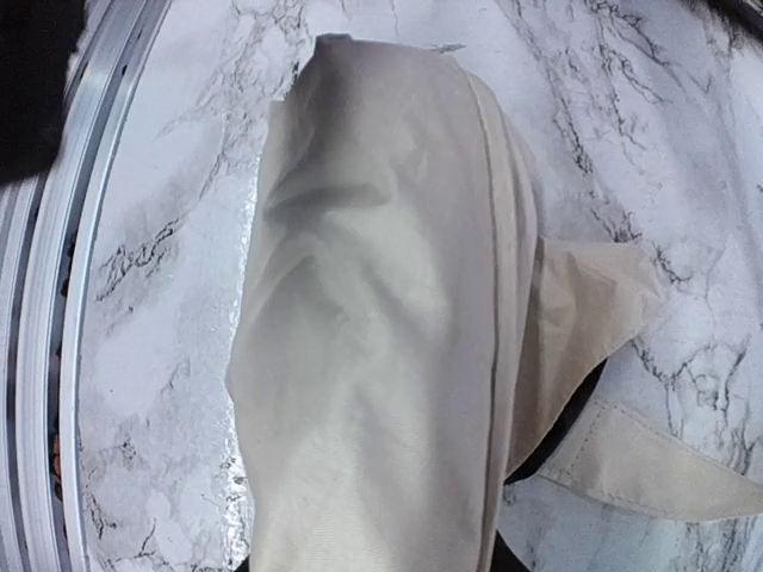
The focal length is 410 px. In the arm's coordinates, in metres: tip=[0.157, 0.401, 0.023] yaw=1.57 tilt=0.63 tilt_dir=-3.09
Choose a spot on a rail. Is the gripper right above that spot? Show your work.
Rail: at (48, 298)
Going straight down, the gripper lands at: (377, 471)
Offset right in the image ≈ -0.129 m
Offset up in the image ≈ 0.053 m
Image right, in the arm's axes = (cos(yaw), sin(yaw)) = (cos(1.57), sin(1.57)) = (0.001, 1.000)
Image up, in the arm's axes = (-sin(yaw), cos(yaw)) = (-1.000, 0.001)
Move = offset right · image right + offset up · image up = -0.129 · (0.001, 1.000) + 0.053 · (-1.000, 0.001) = (-0.053, -0.129) m
Target = tip + move = (0.157, 0.401) + (-0.053, -0.129) = (0.104, 0.272) m
Distance to move = √((-0.053)² + (-0.129)²) = 0.139 m
Lined up (within 0.02 m)? 0.139 ≥ 0.02, so no
